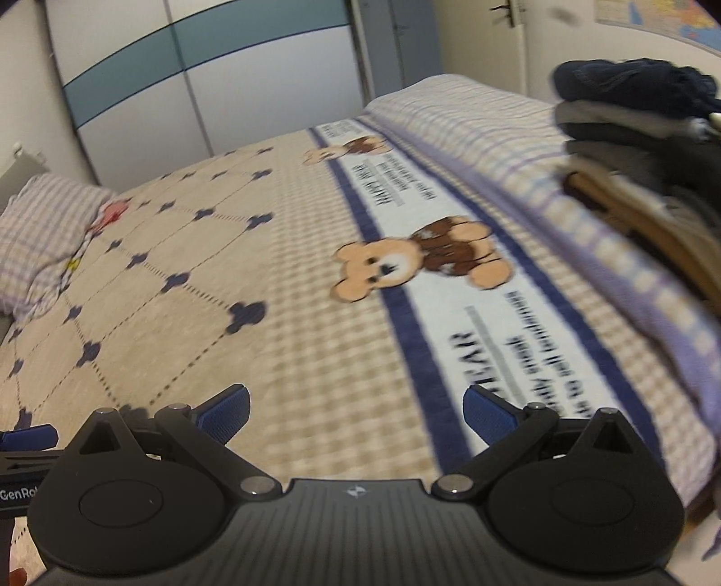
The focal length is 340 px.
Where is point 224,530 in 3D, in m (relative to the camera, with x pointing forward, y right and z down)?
(0.043, -0.022, 0.037)

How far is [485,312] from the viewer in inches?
14.01

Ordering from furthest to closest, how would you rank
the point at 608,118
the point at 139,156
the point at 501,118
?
the point at 139,156 > the point at 501,118 > the point at 608,118

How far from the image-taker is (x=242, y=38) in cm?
120.5

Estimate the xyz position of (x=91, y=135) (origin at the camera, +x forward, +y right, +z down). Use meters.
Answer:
(1.286, -1.520, -0.976)

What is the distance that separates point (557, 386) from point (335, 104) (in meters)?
1.727

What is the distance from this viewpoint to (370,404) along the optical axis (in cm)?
30.5

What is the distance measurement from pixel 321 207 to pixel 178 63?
147.1cm

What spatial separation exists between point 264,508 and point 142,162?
205.2 centimetres

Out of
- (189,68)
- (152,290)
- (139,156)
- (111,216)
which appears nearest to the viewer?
(152,290)

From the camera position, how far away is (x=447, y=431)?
27.0cm

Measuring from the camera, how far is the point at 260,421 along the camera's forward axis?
0.311 metres

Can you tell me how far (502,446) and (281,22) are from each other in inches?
73.70

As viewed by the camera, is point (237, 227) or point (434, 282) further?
point (237, 227)

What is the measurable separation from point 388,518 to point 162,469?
0.045 metres

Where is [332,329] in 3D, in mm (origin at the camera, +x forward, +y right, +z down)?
(385, -26, 28)

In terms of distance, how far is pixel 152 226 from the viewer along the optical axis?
77.4cm

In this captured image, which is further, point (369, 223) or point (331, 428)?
point (369, 223)

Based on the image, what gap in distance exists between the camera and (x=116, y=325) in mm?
470

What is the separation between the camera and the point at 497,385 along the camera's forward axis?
11.35 inches

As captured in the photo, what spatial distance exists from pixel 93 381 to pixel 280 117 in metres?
1.585

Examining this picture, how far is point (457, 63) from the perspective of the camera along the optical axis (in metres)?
1.867

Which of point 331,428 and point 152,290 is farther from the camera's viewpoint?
point 152,290
